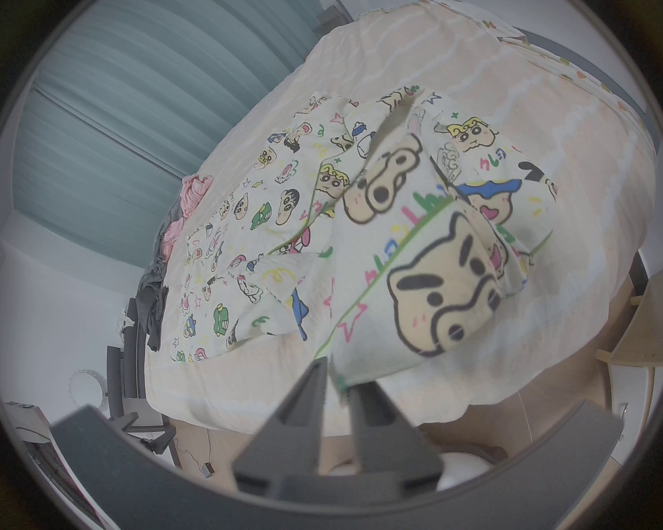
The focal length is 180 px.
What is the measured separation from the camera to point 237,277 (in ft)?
0.715

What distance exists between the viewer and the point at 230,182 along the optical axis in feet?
1.336

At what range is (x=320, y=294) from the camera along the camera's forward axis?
12.6cm

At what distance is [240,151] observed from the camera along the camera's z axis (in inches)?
18.63

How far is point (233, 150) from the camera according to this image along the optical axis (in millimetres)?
554

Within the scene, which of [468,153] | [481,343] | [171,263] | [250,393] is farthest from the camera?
[171,263]

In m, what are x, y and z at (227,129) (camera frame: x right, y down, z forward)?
(-0.815, -1.064, 1.063)

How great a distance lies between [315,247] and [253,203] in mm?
192

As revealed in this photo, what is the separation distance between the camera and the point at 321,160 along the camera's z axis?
201mm

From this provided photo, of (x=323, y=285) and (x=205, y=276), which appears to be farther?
(x=205, y=276)

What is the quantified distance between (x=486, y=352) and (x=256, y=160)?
0.483 meters

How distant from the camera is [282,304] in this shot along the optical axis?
143 mm

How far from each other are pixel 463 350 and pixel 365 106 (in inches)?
10.05

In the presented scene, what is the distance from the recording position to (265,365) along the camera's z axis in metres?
0.163

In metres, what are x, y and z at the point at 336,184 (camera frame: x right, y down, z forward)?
(0.005, -0.083, 0.175)

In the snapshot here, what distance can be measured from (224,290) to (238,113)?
1527mm

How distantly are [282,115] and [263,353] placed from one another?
546 mm

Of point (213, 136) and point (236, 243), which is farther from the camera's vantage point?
point (213, 136)

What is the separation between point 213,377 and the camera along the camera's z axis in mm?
207

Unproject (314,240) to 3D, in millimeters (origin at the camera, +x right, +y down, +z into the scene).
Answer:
(-16, -23, 165)

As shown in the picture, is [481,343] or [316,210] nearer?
[481,343]

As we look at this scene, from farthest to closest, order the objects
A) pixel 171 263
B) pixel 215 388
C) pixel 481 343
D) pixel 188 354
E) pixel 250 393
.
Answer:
pixel 171 263
pixel 188 354
pixel 215 388
pixel 250 393
pixel 481 343

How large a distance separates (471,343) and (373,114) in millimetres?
227
